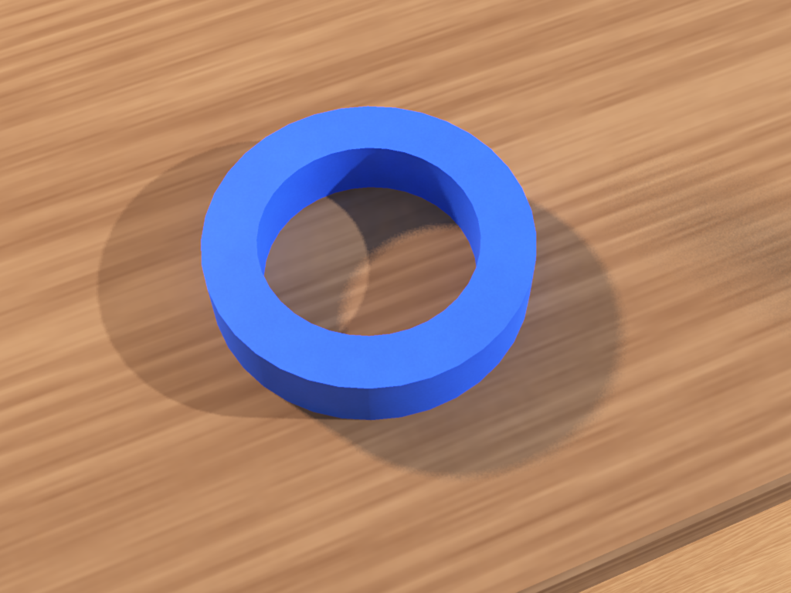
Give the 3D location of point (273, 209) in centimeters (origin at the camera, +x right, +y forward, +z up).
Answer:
(-4.3, 42.3, 3.1)

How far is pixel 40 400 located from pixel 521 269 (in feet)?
0.549

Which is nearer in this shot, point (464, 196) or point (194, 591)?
point (194, 591)

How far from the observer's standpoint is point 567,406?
402mm

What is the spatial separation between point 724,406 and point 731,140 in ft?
0.370

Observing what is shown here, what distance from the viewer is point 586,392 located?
40.5 centimetres

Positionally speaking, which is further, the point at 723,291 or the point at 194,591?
the point at 723,291

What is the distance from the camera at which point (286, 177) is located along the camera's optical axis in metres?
0.421

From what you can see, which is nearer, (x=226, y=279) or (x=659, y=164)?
(x=226, y=279)

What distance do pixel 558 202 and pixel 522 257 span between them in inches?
1.92

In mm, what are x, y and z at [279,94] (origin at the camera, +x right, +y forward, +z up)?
(-45, 471, 79)

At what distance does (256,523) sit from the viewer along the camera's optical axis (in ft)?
1.254

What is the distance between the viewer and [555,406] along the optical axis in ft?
1.320

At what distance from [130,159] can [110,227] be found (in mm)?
31

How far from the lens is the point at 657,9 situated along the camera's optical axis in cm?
49.2

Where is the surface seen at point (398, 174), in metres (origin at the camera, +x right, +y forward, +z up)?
(0.001, 0.439, 0.044)

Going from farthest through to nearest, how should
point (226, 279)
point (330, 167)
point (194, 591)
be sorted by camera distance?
1. point (330, 167)
2. point (226, 279)
3. point (194, 591)

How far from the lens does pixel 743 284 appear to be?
1.396 feet

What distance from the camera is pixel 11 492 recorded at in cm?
38.8

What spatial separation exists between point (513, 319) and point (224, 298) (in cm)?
9.5

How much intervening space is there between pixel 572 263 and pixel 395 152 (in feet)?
0.245

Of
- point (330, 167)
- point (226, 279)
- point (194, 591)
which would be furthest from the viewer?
point (330, 167)

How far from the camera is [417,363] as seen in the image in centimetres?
38.4
